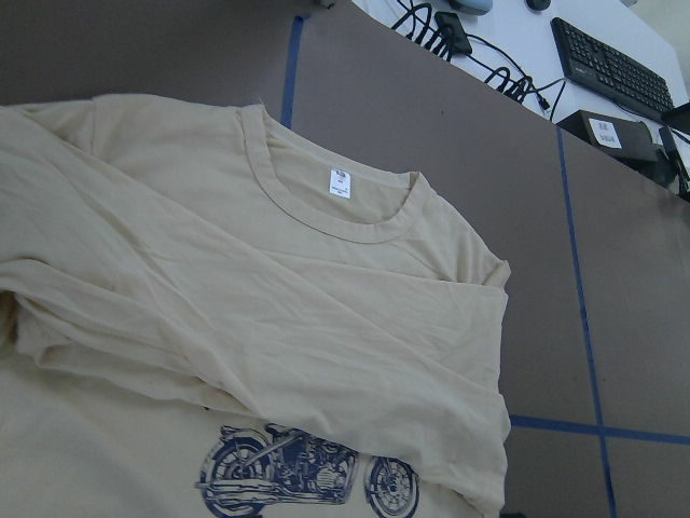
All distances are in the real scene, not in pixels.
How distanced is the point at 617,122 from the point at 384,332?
72.7 cm

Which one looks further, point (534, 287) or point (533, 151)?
point (533, 151)

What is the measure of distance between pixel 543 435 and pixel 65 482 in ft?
1.36

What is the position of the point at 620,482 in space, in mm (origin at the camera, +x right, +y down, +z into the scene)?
(294, 236, 533)

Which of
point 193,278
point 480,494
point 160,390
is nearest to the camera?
point 160,390

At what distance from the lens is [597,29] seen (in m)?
1.15

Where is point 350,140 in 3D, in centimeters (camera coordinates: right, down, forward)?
(0.5, -11.3, 46.9)

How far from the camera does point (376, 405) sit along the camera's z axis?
383mm

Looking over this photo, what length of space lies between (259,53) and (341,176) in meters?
0.13

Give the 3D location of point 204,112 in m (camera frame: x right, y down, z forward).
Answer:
(-0.110, -0.116, 0.389)

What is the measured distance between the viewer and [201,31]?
413 mm

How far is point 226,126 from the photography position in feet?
1.30

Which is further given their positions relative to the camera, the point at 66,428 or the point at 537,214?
the point at 537,214

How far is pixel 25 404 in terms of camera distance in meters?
0.27

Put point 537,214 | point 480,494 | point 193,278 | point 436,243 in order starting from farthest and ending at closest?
point 537,214 → point 436,243 → point 480,494 → point 193,278

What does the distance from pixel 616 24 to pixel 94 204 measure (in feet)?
4.39

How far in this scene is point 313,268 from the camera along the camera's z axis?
399mm

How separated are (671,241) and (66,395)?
2.770ft

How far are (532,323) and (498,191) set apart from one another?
15.2 centimetres

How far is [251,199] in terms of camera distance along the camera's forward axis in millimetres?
391

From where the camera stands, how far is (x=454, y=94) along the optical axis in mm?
583

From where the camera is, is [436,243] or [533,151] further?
[533,151]

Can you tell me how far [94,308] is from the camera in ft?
0.89
